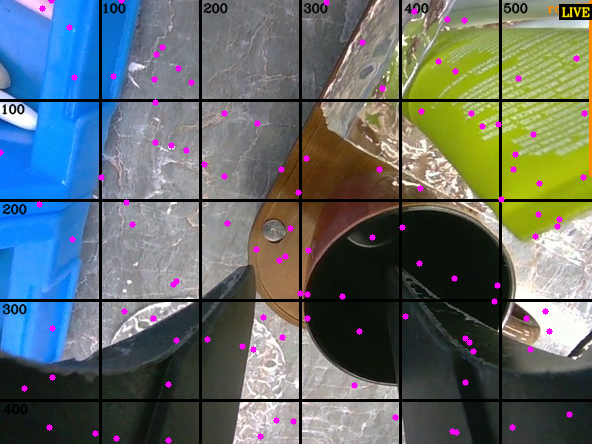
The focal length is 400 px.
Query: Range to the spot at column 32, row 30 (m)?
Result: About 0.196 meters.
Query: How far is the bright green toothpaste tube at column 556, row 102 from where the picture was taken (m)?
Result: About 0.059 meters.
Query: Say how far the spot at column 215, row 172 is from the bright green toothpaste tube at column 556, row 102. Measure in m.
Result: About 0.186 meters.
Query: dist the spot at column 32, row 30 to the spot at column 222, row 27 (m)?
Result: About 0.088 meters.
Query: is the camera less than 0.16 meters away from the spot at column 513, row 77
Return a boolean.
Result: True
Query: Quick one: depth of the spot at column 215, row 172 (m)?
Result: About 0.225 meters.
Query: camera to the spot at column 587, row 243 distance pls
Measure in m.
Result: About 0.238 meters.
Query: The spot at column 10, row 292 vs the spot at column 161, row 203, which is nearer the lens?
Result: The spot at column 10, row 292.
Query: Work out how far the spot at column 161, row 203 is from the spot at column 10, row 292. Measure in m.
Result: About 0.080 meters.
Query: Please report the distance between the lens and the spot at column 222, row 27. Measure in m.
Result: About 0.197 meters.
